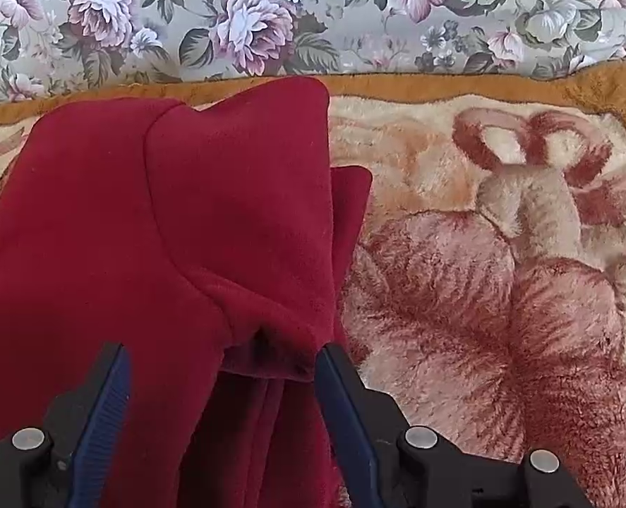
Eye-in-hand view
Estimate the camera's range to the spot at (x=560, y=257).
0.221 m

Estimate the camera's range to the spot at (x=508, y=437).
0.167 m

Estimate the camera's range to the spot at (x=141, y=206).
0.172 m

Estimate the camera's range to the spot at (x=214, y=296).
0.138 m

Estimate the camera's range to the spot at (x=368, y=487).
0.073 m

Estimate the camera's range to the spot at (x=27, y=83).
0.392 m

